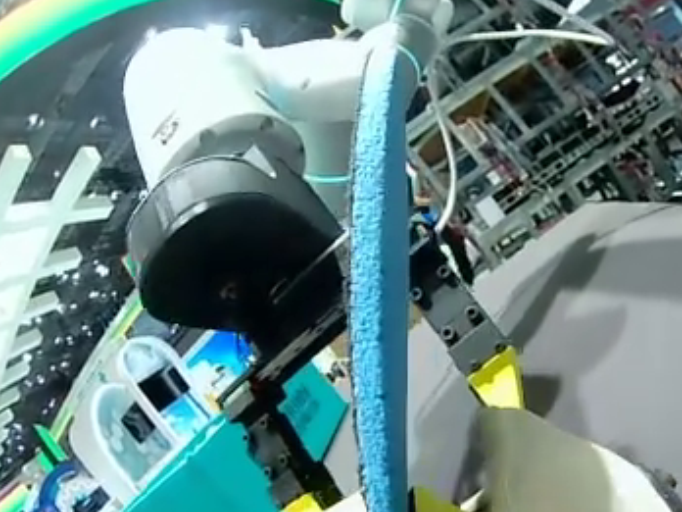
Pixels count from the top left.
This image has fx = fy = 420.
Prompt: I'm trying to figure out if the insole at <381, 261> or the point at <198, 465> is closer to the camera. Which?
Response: Going with the insole at <381, 261>.

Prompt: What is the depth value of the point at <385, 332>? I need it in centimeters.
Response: Estimated at 7.6 centimeters.

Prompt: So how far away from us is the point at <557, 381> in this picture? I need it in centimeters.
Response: I'd say 29.7 centimeters.

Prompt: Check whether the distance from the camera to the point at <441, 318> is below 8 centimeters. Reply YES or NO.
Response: NO

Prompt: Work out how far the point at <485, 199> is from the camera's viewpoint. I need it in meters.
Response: Roughly 2.252 meters from the viewpoint.

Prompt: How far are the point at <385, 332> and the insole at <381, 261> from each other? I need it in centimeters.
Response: Estimated: 1.3 centimeters.

